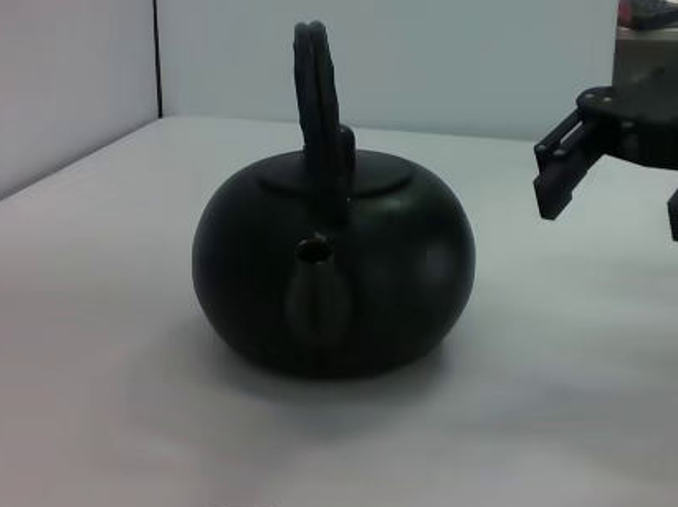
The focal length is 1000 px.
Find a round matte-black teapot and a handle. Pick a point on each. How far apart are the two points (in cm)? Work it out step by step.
Round matte-black teapot: at (334, 260), depth ≈ 41.7 cm
Handle: at (328, 141), depth ≈ 41.9 cm
Difference across the image ≈ 5.0 cm
Depth difference = 41.9 - 41.7 = 0.2 cm
Distance = sqrt(difference across the image^2 + depth difference^2) = sqrt(5.0^2 + 0.2^2) = 5.0 cm
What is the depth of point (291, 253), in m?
0.424
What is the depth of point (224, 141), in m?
0.851
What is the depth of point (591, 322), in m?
0.517
